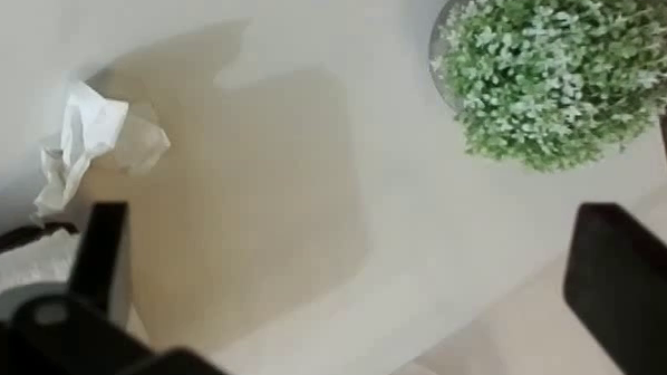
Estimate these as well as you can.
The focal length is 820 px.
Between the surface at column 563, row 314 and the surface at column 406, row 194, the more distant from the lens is the surface at column 563, row 314.
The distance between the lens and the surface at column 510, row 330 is 0.612m.
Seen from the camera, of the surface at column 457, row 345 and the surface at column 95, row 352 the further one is the surface at column 457, row 345.
